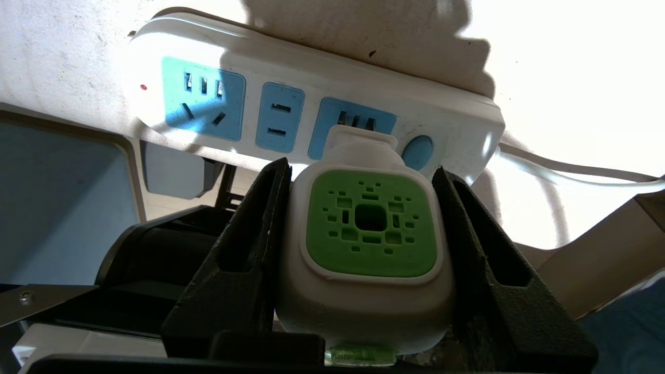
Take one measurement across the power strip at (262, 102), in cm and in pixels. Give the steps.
Physical span ≈ 16.8 cm
Edge pixels: (128, 64), (484, 166)
Span in the image = √((484 - 128)² + (166 - 64)²) = 370 px
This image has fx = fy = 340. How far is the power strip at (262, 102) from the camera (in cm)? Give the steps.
Depth = focal length · physical span / span in the image = 340 · 16.8 / 370 = 15.4 cm
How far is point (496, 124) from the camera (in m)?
0.154
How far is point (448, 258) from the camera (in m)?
0.084
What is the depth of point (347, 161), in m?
0.103
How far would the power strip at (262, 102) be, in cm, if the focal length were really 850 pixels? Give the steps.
Depth = focal length · physical span / span in the image = 850 · 16.8 / 370 = 38.6 cm
